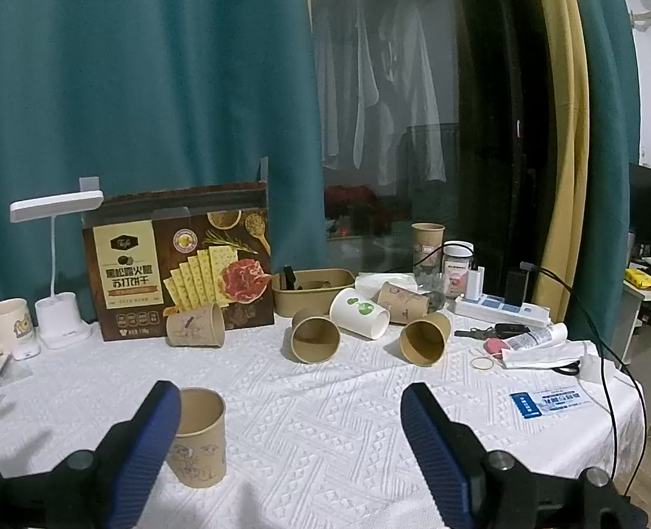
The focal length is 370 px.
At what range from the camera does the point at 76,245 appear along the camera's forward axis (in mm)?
626

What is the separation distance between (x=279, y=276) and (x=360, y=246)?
558mm

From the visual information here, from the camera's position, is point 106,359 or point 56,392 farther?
point 106,359

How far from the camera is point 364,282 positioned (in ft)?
2.277

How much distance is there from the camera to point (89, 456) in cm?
6.2

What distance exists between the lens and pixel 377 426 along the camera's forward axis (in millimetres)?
389

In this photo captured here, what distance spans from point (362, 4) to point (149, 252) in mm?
1254

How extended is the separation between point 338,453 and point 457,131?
1.296m

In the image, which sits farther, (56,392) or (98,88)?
(98,88)

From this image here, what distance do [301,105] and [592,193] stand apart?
2.825 ft

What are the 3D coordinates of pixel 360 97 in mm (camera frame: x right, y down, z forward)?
(140, -626, 1273)

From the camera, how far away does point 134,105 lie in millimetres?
579

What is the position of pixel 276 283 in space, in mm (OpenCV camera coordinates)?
(-99, 38, 740)

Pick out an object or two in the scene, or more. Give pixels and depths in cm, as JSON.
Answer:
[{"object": "mug", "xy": [6, 327], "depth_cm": 47.4}, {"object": "cracker box", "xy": [178, 261], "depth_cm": 58.2}, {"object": "power strip", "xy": [501, 309], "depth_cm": 61.8}, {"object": "white desk lamp", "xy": [62, 318], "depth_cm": 56.1}, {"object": "brown tray", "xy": [315, 296], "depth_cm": 67.3}]

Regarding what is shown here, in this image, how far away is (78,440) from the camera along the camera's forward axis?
32.5cm

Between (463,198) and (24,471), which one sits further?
(463,198)

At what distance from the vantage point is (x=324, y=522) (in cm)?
26.3

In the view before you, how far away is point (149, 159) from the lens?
62.5 centimetres
